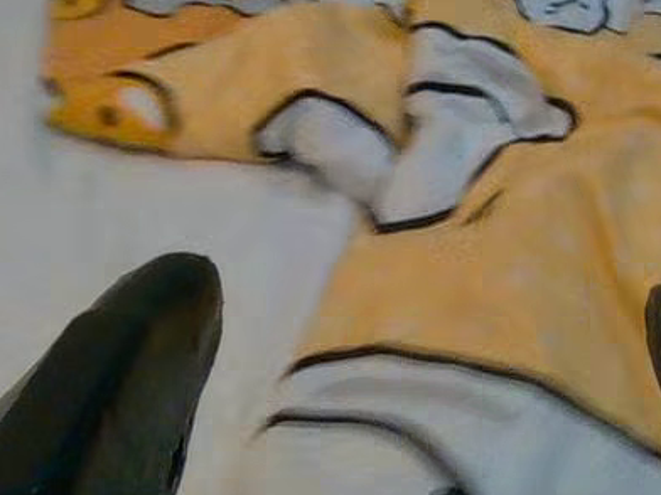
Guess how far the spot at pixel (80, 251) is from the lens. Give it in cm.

about 34.2 cm

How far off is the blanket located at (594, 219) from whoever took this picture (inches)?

about 11.2 in

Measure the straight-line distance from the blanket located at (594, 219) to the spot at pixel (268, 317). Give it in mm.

about 144 mm

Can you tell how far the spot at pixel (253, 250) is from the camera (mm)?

about 337 mm

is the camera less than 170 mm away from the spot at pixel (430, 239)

no

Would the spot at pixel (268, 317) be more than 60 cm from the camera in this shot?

no

